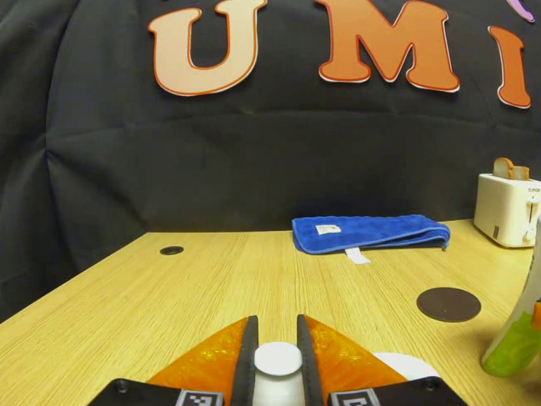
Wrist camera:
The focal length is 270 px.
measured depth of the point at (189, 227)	72 centimetres.
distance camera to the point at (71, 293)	36 centimetres.
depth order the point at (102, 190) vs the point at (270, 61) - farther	The point at (102, 190).
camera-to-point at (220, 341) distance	11 centimetres.
